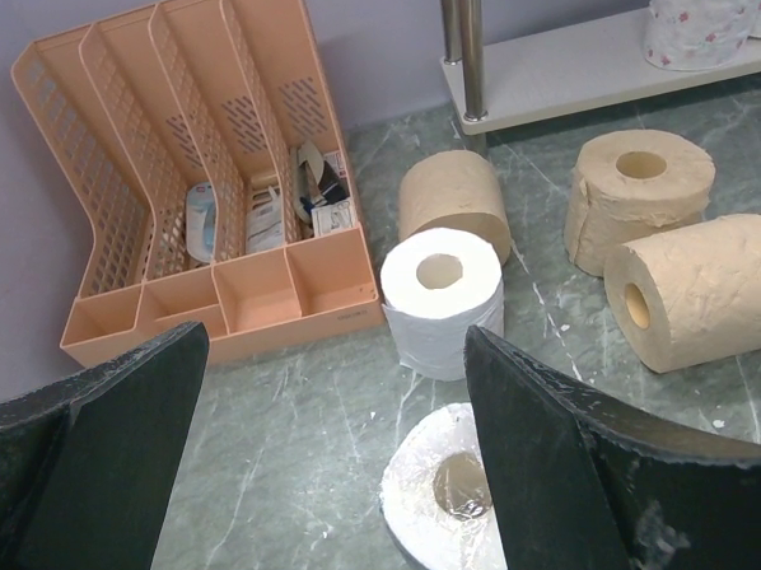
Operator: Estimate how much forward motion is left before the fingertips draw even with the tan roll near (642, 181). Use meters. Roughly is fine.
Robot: Estimated 0.27 m.
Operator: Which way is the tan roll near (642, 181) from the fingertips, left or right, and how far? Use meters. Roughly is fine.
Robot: Just about 0.25 m right.
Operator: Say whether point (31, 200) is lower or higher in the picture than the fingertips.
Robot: Point (31, 200) is higher in the picture.
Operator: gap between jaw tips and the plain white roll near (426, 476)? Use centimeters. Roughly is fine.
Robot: Close to 20 cm.
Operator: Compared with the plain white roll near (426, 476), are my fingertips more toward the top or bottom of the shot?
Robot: The fingertips are nearer the top of the shot than the plain white roll near (426, 476).
